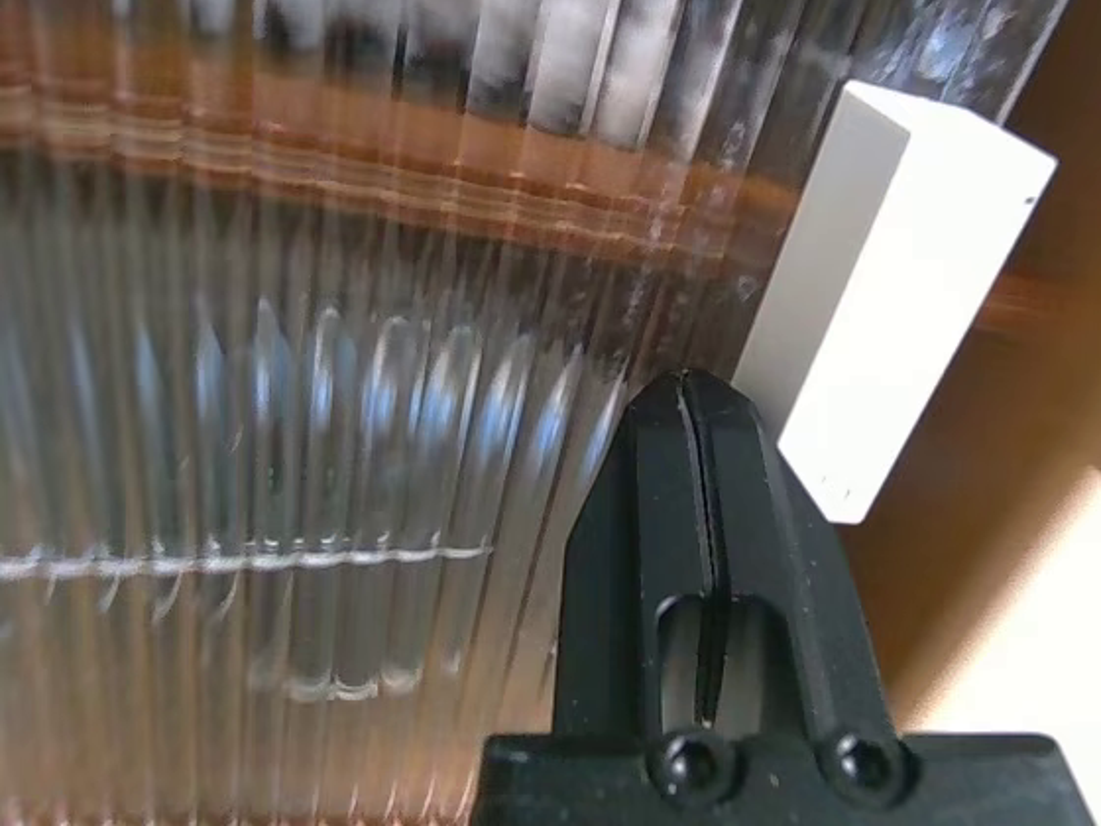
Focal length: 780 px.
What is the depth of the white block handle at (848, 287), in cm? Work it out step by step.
Real size ~ 2.3 cm
Opposite edges: (781, 252), (958, 346)
Size in the image = sqrt((958 - 781)**2 + (346 - 252)**2) = 200 px
Depth = focal length * real size / size in the image = 780 * 2.3 / 200 = 9.0 cm
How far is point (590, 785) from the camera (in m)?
0.050
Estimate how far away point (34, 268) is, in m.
0.098
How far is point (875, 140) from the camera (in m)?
0.080
